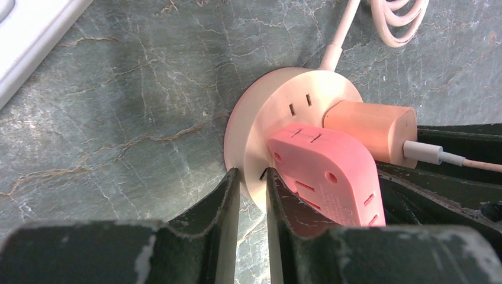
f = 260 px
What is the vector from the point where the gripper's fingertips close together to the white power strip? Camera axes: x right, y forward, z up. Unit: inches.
-2.7, -2.7, 2.2
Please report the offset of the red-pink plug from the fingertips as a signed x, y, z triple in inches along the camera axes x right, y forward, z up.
1.3, -1.6, 0.4
